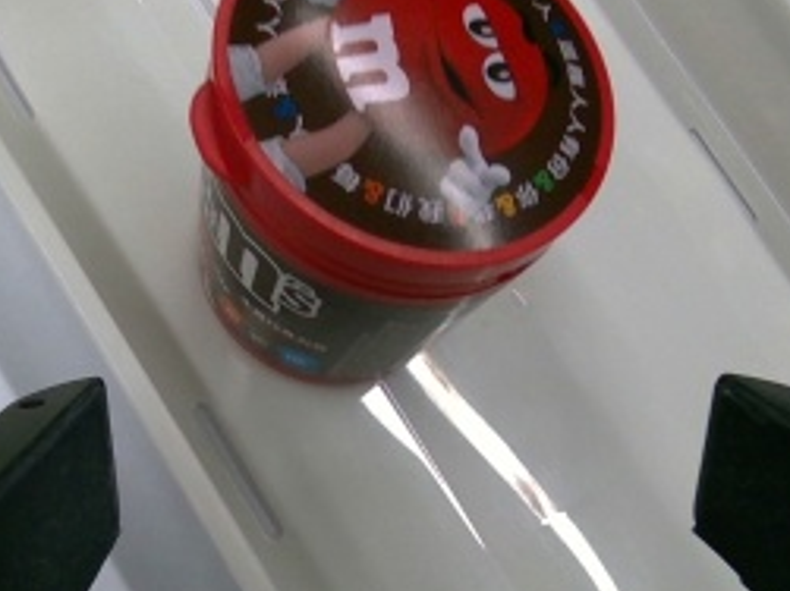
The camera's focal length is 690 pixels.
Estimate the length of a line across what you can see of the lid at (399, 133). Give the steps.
True size ≈ 6.4 cm
Opposite edges: (199, 133), (612, 133)
Size in the image = 612 − 199 = 413 px
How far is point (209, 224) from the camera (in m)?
0.123
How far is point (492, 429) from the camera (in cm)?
17.3
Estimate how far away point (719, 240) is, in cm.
20.5
